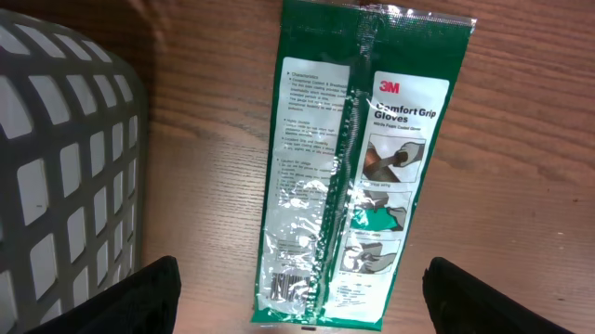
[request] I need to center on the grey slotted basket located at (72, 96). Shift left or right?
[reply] left
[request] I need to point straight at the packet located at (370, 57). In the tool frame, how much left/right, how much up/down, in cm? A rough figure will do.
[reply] right 5cm, up 5cm
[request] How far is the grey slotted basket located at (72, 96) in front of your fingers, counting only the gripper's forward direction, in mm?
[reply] 64mm
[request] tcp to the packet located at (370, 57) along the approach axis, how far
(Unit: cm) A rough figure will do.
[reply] 17cm
